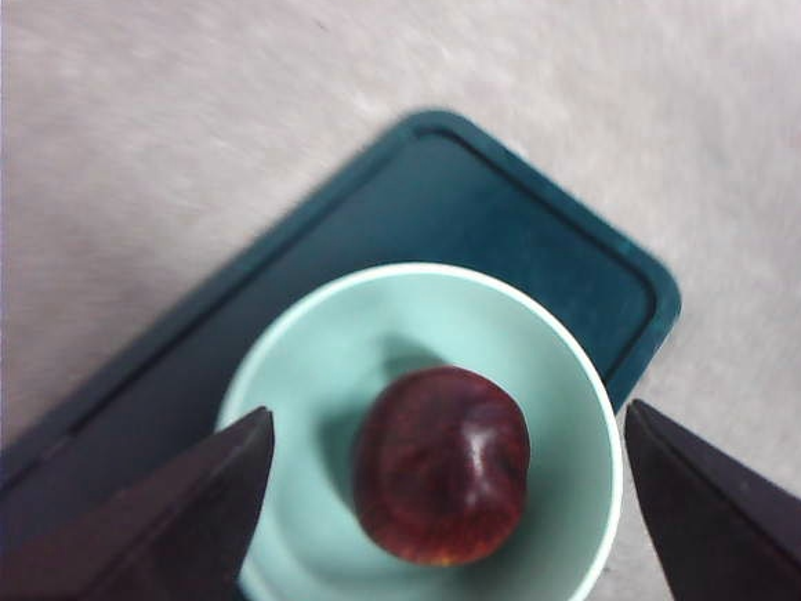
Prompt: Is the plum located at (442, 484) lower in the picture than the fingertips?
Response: yes

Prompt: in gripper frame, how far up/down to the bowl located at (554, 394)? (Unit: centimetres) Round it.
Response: 5 cm down

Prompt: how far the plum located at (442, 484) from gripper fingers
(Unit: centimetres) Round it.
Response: about 7 cm

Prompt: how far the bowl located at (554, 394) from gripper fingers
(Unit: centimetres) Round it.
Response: about 11 cm

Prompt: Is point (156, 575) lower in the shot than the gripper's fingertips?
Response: yes

